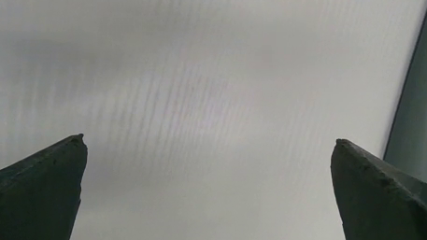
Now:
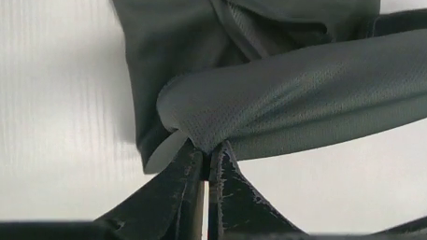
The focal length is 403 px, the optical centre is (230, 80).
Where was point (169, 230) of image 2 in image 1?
on the gripper
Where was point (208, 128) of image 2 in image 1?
moved
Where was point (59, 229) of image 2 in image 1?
on the gripper
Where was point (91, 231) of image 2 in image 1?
on the gripper
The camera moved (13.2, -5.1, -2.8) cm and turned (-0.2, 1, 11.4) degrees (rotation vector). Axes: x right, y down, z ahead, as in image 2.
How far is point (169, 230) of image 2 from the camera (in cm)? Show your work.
In image 1: it moves with the camera, so can't triangulate
Depth by eye ≈ 6.9 cm
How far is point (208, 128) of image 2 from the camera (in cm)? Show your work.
In image 1: it moved, so can't triangulate
Depth by eye ≈ 13.5 cm
